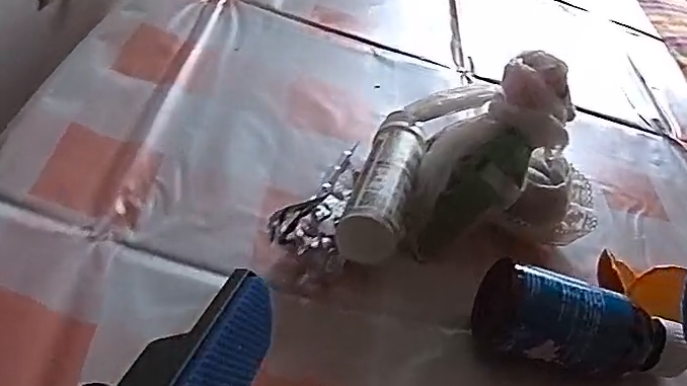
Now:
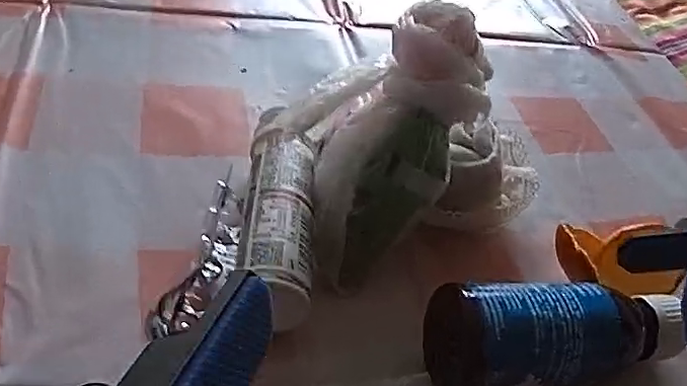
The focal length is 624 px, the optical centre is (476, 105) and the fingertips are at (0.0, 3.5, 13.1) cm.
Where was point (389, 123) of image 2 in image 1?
[487, 132]
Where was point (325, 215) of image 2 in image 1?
[422, 190]
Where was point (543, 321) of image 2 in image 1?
[570, 300]
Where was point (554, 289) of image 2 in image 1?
[586, 285]
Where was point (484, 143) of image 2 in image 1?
[558, 174]
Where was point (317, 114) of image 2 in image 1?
[435, 111]
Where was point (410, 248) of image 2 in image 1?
[480, 242]
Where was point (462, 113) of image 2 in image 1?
[545, 140]
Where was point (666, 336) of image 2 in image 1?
[669, 355]
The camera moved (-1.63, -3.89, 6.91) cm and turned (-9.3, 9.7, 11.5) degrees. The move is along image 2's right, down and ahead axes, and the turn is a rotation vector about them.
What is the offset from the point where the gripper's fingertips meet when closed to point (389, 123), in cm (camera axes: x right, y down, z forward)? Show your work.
Same point in image 1: (487, 132)
Lens distortion: small
Corrected for the turn = (487, 132) rotated by (9.3, -9.7, -11.5) degrees = (376, 38)
Shift in y = 38 - 123 = -85 px
Pixels from centre = 38 - 105 = -67 px
Depth = (focal length * move down - pixels from centre * move ahead) / shift = (624 * (-3.89) - (-67) * 6.91) / (-85) = (-2427.36 - (-462.97)) / (-85) = -1964.39 / (-85) = 23.1 cm
Right of the camera = (x - centre x) * depth / focal length = (389 - 476) * 23.1 / 624 = -3.2 cm
Down from the camera = (y - centre y) * depth / focal length = (123 - 105) * 23.1 / 624 = 0.7 cm
From the fingertips = (right, down, depth) - fingertips = (-3.2, 0.7, 23.1) - (0.0, 3.5, 13.1) = (-3.2, -2.8, 10.0) cm
Is that point where the fingertips would close? no
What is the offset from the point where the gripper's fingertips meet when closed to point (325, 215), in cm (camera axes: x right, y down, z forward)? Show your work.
Same point in image 1: (422, 190)
Lens distortion: small
Corrected for the turn = (422, 190) rotated by (9.3, -9.7, -11.5) degrees = (323, 110)
Shift in y = 110 - 215 = -105 px
Pixels from centre = 110 - 105 = 5 px
Depth = (focal length * move down - pixels from centre * move ahead) / shift = (624 * (-3.89) - 5 * 6.91) / (-105) = (-2427.36 - 34.55) / (-105) = -2461.91 / (-105) = 23.4 cm
Right of the camera: about -5.9 cm
Down from the camera: about 4.3 cm
From the fingertips = (right, down, depth) - fingertips = (-5.9, 4.3, 23.4) - (0.0, 3.5, 13.1) = (-5.9, 0.8, 10.3) cm
Is that point where the fingertips would close? no
